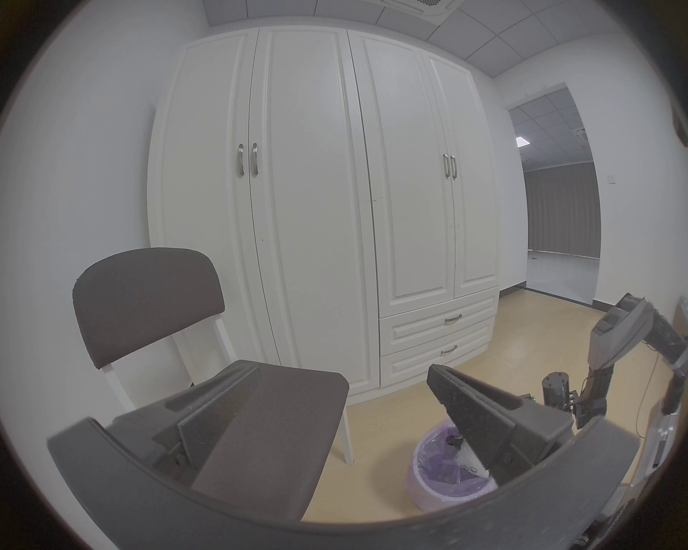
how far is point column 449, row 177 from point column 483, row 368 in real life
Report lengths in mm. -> Just about 1035 millimeters.
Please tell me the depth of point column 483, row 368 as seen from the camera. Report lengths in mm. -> Roughly 841 millimeters.
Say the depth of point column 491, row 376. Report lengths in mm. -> Estimated at 762 millimeters.
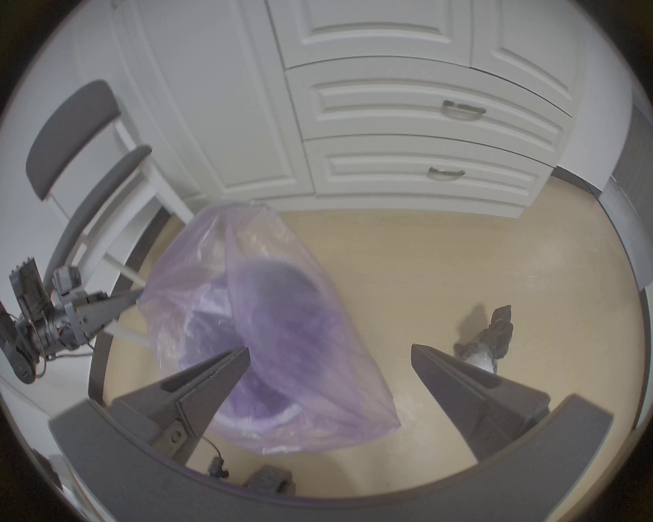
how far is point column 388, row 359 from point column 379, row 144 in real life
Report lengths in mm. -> Just about 520 millimeters.
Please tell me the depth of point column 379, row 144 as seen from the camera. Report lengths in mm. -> Roughly 392 millimeters.
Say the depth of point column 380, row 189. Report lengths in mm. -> Estimated at 511 millimeters.
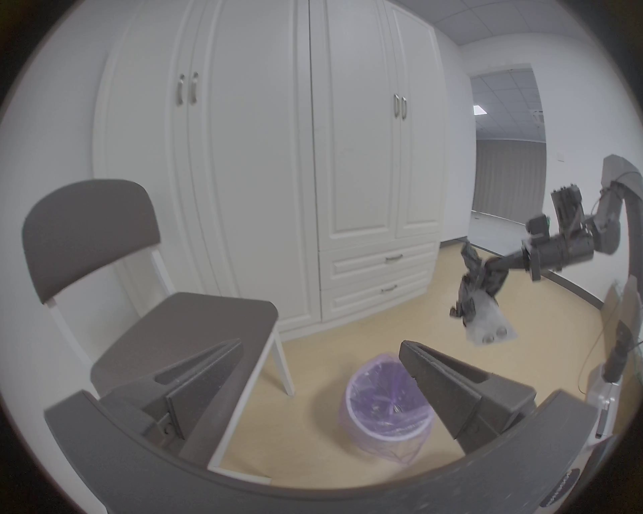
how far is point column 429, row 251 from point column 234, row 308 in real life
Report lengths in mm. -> Just about 1044 millimeters.
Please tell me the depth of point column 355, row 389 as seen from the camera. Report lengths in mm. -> Roughly 373 millimeters.
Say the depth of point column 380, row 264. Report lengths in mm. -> Estimated at 824 millimeters.
